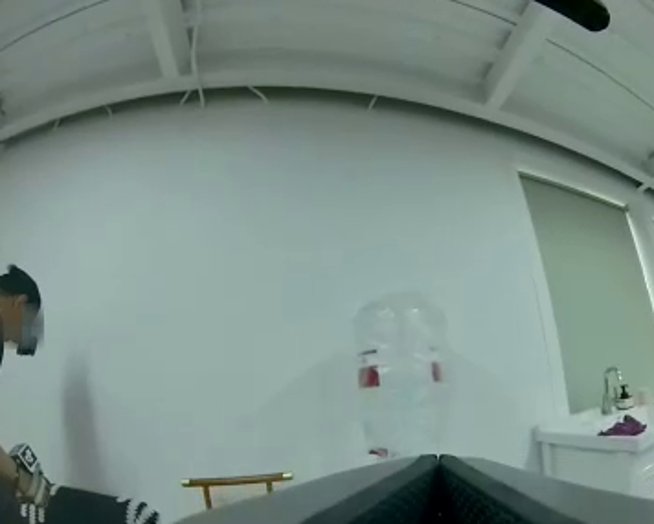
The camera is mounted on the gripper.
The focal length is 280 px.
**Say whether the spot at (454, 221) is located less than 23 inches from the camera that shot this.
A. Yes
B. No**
B

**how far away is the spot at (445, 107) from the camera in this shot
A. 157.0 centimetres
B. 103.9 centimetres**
A

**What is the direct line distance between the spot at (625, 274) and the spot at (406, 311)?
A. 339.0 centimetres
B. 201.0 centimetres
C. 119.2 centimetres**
B

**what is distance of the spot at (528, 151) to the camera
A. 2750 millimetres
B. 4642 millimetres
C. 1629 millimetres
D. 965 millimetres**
C

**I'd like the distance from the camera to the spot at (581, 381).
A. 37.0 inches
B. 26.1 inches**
A

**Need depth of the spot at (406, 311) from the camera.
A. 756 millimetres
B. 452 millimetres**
A

